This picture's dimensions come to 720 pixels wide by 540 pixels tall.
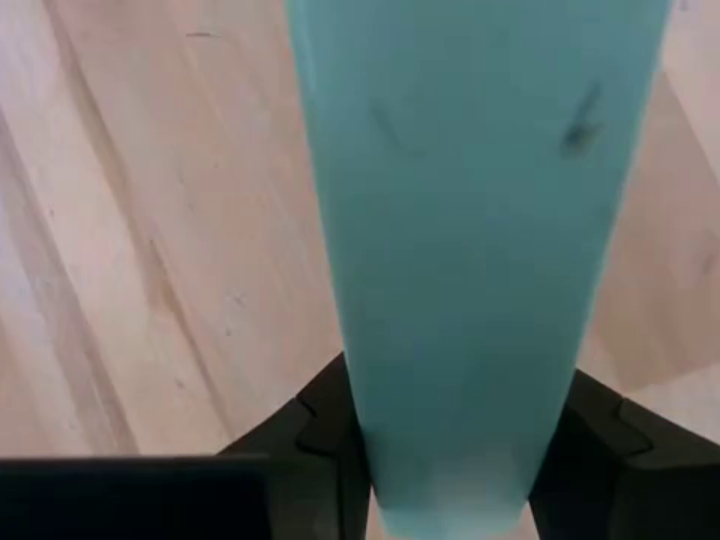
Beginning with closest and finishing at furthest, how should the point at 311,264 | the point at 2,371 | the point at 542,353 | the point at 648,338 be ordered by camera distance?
the point at 542,353
the point at 648,338
the point at 311,264
the point at 2,371

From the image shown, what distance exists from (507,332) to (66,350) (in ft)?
0.719

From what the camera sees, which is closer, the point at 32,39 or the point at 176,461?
the point at 176,461

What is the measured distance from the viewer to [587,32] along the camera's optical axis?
3.9cm

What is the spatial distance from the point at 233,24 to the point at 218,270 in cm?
9.2

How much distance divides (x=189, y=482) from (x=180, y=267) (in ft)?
0.566

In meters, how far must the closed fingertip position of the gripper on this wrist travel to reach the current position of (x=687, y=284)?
0.086

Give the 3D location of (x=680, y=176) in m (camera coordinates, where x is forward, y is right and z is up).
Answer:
(0.137, 0.095, 0.028)

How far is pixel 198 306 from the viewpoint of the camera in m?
0.196

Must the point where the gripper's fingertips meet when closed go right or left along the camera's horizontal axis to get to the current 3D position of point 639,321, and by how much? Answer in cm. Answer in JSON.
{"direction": "right", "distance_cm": 6.8}

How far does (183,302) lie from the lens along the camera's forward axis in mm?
198

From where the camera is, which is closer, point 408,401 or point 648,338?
point 408,401

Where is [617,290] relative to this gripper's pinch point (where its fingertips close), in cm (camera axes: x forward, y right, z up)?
(3.6, 6.2, 1.3)

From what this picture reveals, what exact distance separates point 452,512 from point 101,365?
17.8 cm

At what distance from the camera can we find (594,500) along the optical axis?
6.2 centimetres

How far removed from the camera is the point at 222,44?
18.6 centimetres

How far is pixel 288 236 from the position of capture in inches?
7.14

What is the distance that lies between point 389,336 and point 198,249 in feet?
0.490

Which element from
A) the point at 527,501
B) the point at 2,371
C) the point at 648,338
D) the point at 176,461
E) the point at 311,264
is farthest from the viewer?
the point at 2,371

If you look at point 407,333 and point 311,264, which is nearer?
point 407,333

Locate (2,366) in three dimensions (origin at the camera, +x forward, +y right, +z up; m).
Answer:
(0.234, -0.165, -0.045)

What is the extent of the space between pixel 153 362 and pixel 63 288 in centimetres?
5.5

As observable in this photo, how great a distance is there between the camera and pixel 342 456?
60mm

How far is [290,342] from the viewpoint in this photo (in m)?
0.183

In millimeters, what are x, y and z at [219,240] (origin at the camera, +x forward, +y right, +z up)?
(191, -54, 11)

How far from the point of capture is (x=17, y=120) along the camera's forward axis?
0.223 meters

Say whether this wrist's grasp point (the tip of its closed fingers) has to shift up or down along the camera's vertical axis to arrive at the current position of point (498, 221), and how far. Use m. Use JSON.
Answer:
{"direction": "up", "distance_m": 0.025}
